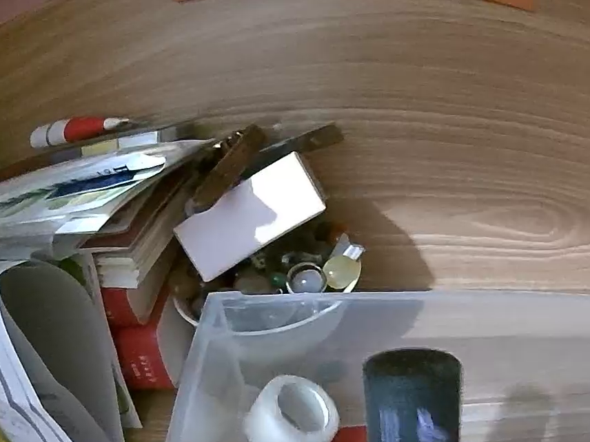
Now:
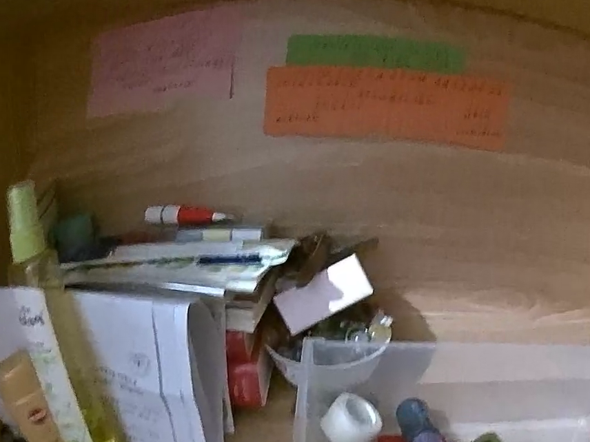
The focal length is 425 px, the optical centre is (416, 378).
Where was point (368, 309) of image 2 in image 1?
[327, 234]
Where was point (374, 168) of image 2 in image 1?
[337, 29]
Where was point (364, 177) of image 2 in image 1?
[321, 44]
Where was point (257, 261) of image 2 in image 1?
[125, 180]
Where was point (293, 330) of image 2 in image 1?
[207, 276]
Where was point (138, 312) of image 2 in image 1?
out of view
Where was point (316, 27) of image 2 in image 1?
out of view
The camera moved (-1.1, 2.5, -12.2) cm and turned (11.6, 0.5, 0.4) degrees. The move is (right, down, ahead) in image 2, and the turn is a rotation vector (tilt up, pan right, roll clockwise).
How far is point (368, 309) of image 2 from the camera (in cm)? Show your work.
In image 1: (327, 234)
Lens distortion: too large to triangulate
Estimated depth ≈ 37.0 cm
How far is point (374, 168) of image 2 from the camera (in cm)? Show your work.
In image 1: (337, 29)
Lens distortion: too large to triangulate
Estimated depth ≈ 33.2 cm
